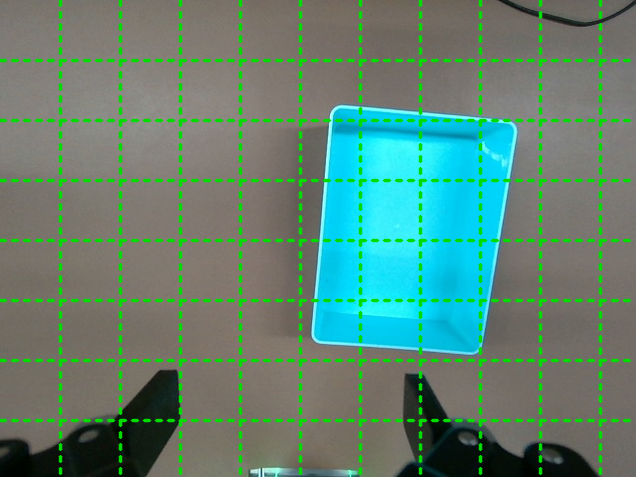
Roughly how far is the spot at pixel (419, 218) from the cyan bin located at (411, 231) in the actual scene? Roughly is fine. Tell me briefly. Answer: Somewhere around 2 cm.
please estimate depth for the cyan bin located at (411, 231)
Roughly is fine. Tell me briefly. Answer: That's 61 cm.
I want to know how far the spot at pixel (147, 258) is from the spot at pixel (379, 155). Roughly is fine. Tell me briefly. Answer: About 41 cm, straight-line.
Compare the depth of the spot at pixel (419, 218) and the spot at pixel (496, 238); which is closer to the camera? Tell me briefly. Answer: Should be the spot at pixel (496, 238).
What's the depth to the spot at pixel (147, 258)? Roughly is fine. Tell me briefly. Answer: It's roughly 62 cm from the lens.
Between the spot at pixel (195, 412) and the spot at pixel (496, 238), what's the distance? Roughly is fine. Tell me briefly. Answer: ~57 cm
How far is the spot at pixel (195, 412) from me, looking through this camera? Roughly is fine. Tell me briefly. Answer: That's 67 cm.
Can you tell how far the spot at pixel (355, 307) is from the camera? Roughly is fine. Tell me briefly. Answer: Roughly 64 cm.
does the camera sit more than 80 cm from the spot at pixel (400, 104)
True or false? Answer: false
